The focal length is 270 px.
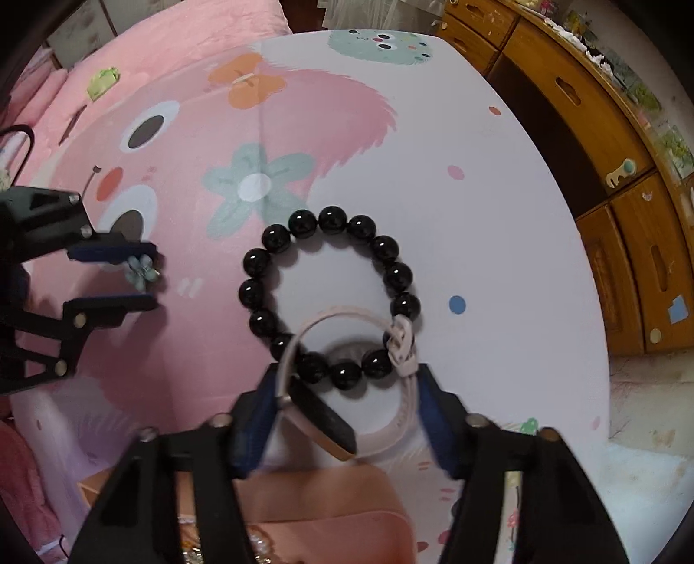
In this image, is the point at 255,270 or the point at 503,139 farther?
the point at 503,139

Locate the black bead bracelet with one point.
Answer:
(330,295)

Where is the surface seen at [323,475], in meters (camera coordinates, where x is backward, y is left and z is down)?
(-0.111, 0.012, 0.087)

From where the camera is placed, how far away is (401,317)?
4.60 inches

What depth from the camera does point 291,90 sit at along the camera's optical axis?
161 millimetres

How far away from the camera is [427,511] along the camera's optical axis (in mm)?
116

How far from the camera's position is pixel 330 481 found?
0.103 m

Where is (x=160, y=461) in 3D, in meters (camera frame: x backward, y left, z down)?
(-0.052, 0.055, 0.048)

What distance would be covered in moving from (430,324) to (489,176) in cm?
11.9

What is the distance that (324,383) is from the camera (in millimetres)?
126

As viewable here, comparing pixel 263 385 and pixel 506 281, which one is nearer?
pixel 263 385

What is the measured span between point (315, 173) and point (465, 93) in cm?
17.7

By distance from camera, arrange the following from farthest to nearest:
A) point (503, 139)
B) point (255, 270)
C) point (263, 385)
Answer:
1. point (503, 139)
2. point (255, 270)
3. point (263, 385)

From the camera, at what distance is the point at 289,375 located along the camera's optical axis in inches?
4.38

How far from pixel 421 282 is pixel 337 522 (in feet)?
0.396

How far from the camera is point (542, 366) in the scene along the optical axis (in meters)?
0.135

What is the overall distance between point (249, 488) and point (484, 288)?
16.6 cm

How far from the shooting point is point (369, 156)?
0.496ft
